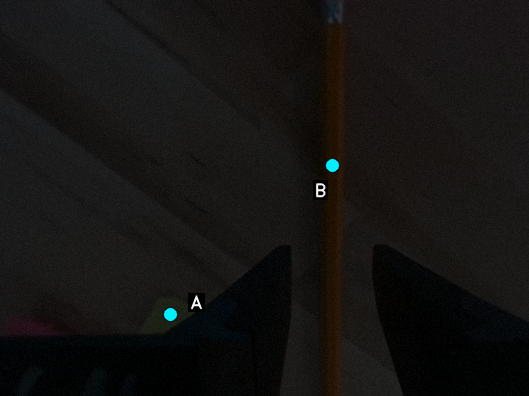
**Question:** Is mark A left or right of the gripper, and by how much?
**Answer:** 62 mm left

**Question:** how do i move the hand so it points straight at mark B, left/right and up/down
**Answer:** 1 mm left, 24 mm up

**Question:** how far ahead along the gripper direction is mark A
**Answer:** 17 mm

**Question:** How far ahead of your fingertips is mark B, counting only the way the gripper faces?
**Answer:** 21 mm

